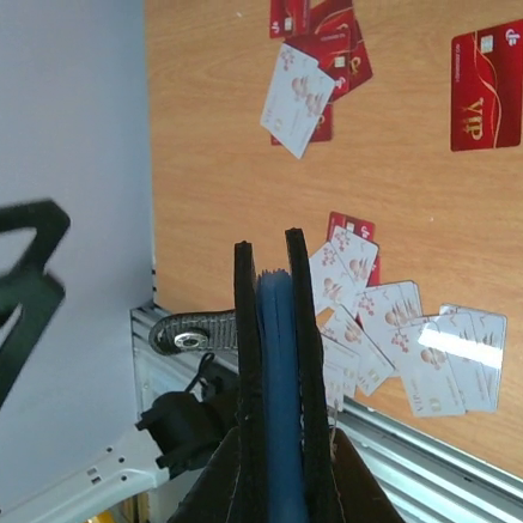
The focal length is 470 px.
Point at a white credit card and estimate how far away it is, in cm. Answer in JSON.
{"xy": [300, 90], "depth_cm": 46.7}
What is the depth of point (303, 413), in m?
0.076
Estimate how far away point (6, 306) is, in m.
0.167
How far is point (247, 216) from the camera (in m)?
0.564
